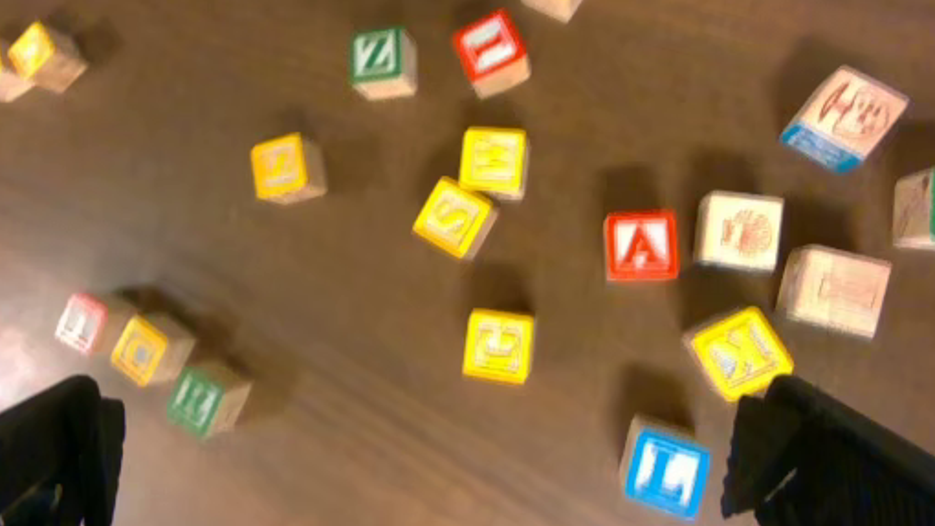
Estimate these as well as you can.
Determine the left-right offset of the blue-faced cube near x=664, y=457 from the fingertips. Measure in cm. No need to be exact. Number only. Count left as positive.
-12
